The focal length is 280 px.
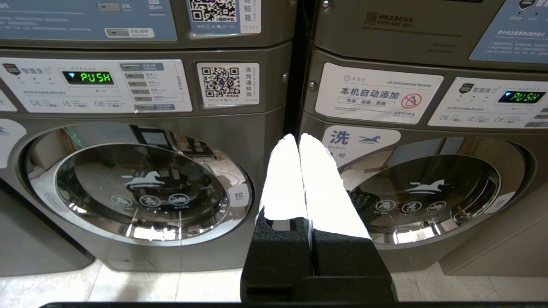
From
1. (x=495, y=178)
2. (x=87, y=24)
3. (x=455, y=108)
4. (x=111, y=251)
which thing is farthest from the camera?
(x=111, y=251)

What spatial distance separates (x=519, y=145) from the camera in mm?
589

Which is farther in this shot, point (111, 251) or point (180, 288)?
point (180, 288)

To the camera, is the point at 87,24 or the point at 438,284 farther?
the point at 438,284

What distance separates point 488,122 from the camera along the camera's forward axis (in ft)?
1.70

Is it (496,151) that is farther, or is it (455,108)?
(496,151)

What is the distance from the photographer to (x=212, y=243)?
94.9 cm

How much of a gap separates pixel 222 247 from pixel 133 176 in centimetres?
45.0

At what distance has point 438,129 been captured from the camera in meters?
0.53

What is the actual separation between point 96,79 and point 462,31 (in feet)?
1.82

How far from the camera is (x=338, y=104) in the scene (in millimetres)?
492

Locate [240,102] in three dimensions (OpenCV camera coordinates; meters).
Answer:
(-0.059, -0.095, 0.508)

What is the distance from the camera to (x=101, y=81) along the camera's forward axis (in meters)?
0.44

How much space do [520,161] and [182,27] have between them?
80.5 cm

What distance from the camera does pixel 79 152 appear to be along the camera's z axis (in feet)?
1.92

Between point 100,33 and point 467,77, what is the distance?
0.56 m

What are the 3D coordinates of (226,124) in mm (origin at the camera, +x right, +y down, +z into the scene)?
(-90, -59, 544)

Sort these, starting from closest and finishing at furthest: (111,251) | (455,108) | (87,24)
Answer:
(87,24), (455,108), (111,251)

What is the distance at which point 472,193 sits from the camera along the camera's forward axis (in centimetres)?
79.7

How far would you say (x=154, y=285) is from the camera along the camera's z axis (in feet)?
3.67

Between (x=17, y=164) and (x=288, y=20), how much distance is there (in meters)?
0.64

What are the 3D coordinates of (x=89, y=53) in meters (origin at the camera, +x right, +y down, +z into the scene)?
(-0.270, -0.149, 0.406)

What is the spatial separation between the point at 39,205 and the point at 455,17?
38.82 inches
